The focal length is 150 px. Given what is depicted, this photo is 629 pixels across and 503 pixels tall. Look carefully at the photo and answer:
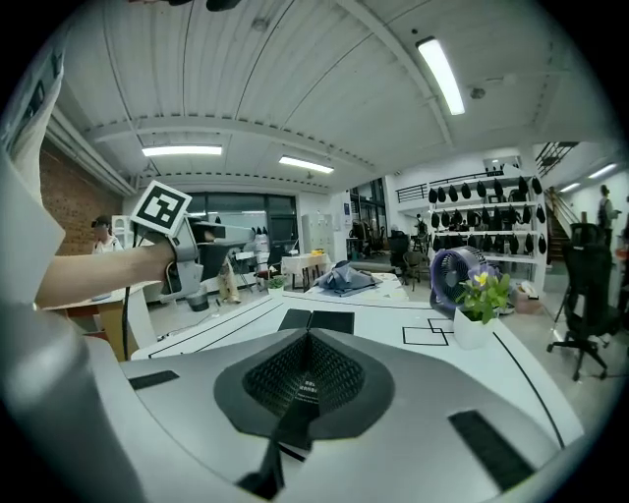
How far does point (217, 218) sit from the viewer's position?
323.1 cm

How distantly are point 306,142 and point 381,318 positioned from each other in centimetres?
270.7

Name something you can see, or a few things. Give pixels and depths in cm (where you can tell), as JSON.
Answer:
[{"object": "telephone", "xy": [315, 321]}, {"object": "office chair", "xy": [582, 294]}, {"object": "small fan", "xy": [449, 275], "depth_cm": 28.4}]

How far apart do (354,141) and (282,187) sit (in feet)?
7.121

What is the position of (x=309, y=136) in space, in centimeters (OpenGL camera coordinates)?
(-3.6, 198.2, -206.5)

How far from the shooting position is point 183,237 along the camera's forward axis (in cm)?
15.7

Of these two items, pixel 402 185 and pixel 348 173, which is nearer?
pixel 348 173

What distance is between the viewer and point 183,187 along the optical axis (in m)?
2.548

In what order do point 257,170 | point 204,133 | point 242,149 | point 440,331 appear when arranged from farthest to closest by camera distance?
point 257,170 > point 242,149 > point 204,133 > point 440,331

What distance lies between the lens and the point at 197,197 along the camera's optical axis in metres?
2.958

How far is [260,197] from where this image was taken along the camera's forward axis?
382.5 centimetres

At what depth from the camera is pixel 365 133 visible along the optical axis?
6.510 ft

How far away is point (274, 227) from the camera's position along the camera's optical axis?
405.2cm

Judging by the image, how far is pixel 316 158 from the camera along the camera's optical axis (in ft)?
9.184

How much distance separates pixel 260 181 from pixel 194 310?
3.247 meters

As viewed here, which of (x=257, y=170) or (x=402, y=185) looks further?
(x=402, y=185)

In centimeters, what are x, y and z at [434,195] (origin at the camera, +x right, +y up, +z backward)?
(203.9, 100.9, -193.9)

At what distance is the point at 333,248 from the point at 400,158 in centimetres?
282.5
